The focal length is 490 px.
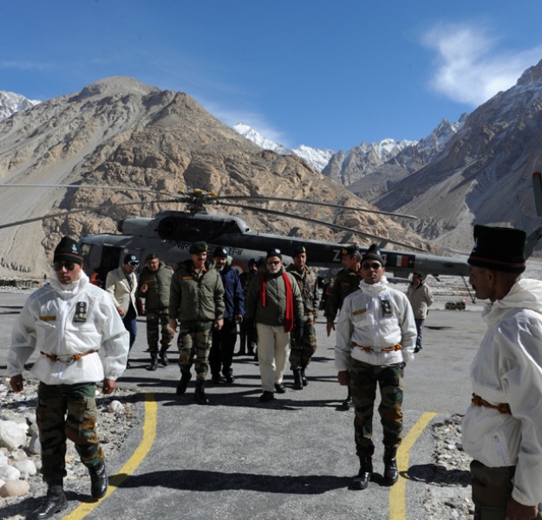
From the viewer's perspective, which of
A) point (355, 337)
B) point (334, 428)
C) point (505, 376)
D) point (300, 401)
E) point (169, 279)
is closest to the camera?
point (505, 376)

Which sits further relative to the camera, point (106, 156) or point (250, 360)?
point (106, 156)

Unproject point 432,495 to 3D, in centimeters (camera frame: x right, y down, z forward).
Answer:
(128, 187, 389)

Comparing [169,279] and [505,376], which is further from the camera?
[169,279]

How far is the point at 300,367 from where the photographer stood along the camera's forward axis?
7355mm

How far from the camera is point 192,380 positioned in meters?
7.44

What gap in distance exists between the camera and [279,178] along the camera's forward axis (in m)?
70.8

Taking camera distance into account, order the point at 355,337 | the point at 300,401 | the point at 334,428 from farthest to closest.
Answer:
1. the point at 300,401
2. the point at 334,428
3. the point at 355,337

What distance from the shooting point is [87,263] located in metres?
14.4

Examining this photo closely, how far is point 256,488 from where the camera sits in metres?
3.94

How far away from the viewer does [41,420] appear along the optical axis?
11.8 ft

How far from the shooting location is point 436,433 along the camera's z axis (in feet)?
17.5

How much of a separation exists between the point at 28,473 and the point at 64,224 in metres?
60.9

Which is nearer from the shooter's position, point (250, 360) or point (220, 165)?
point (250, 360)

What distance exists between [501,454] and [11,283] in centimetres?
3409

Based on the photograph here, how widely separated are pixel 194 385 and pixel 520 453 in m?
5.64

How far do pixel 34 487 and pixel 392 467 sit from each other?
2.91 meters

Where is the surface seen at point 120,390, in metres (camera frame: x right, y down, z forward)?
(-2.04, 1.78, 6.66)

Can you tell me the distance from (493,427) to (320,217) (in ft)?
227

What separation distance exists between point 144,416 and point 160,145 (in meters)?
68.5

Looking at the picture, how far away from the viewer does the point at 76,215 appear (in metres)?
60.7

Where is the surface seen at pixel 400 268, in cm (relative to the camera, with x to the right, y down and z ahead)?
(405, 26, 1533)

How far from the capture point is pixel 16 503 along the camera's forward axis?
3584mm
